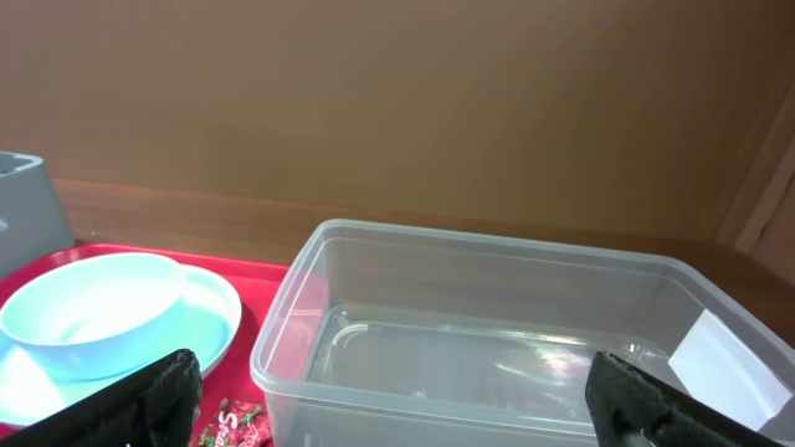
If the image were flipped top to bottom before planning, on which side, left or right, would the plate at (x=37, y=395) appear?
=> left
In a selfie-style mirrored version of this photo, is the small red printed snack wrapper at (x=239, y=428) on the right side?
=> yes
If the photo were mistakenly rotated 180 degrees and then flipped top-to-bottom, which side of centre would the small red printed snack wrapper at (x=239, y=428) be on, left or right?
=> right
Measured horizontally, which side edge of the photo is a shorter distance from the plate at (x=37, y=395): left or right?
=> left
